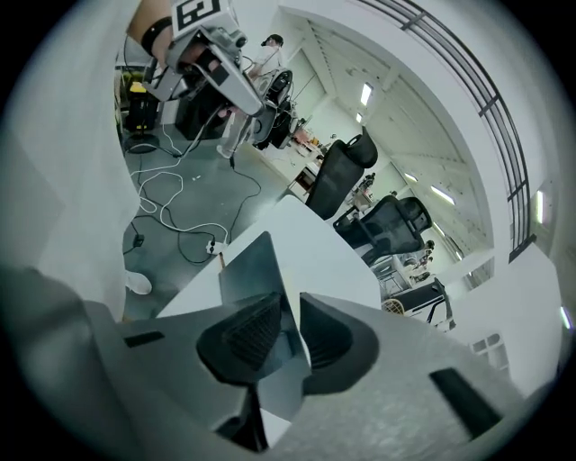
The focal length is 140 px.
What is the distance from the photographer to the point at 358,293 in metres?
0.425

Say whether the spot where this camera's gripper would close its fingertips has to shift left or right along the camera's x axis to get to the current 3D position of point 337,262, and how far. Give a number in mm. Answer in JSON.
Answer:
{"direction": "right", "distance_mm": 176}

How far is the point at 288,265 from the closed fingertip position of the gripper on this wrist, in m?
0.220

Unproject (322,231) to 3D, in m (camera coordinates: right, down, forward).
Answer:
(0.128, 0.021, 0.509)

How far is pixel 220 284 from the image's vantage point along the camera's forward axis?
0.672 ft

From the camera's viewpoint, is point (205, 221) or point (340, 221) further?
point (340, 221)

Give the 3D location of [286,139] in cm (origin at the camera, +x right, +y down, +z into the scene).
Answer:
(-7.8, -268.8, 374.5)

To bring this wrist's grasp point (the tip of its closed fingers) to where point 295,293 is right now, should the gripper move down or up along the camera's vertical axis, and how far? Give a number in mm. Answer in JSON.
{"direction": "down", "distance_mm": 100}

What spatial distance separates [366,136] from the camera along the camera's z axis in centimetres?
59.5

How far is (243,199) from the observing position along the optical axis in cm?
145.5

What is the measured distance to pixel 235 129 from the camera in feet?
4.737

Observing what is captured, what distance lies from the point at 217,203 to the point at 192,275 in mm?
702

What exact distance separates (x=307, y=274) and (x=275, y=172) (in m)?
2.285

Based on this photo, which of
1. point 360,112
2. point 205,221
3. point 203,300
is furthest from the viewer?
point 360,112

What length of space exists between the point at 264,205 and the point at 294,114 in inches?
105.00

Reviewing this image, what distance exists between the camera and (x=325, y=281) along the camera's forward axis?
367mm

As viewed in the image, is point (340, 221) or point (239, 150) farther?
point (239, 150)

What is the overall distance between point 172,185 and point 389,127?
538.0 cm

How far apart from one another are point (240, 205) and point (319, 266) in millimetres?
1211

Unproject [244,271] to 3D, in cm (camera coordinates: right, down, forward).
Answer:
(-5.1, 5.2, 14.7)

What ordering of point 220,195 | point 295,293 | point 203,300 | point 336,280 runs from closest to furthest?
point 203,300, point 295,293, point 336,280, point 220,195

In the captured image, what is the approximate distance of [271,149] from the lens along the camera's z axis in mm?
3616

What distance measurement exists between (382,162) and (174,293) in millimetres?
6888

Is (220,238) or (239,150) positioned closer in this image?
(220,238)

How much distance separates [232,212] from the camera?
127.3cm

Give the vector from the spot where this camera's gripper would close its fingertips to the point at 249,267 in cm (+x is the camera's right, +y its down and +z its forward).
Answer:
(-3.6, -0.7, 3.5)

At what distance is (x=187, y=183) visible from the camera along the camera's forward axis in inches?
43.57
